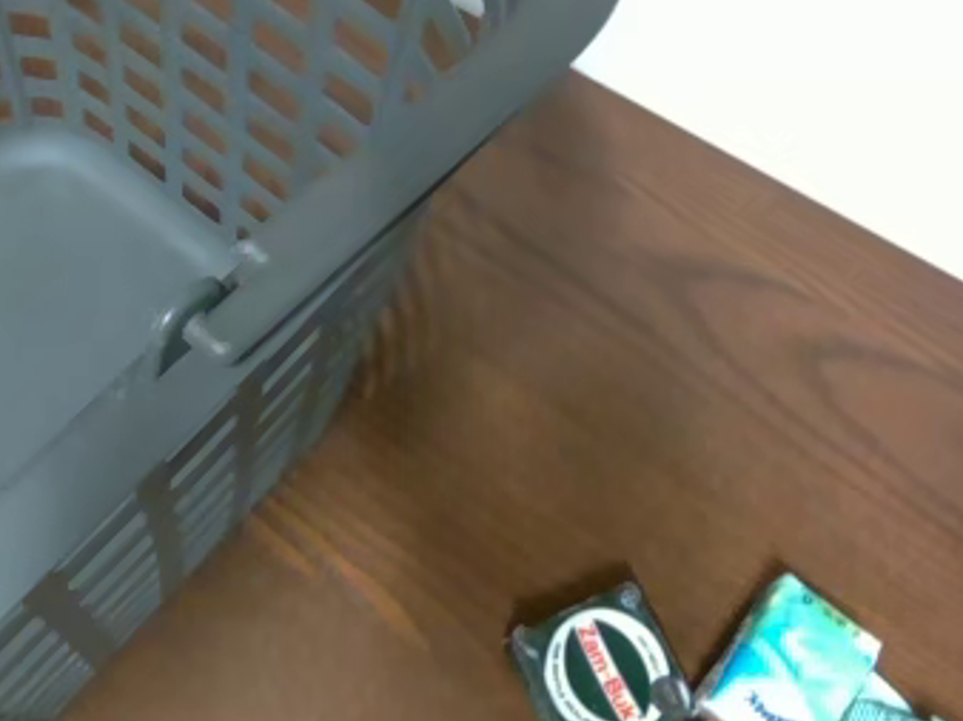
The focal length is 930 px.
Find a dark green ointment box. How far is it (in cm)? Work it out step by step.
Location: (599, 665)
Edges: (533, 705), (668, 644)
Apparent size = sqrt((668 - 533)**2 + (705 - 644)**2) = 148 px
True size ~ 6.6 cm
Depth = focal length * true size / apparent size = 930 * 6.6 / 148 = 41.5 cm
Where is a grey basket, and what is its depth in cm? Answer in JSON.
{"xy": [35, 172], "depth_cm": 46.8}
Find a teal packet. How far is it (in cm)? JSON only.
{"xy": [787, 679], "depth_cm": 39.9}
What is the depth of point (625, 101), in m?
0.552
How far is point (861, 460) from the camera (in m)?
0.475
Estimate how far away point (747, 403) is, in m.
0.482
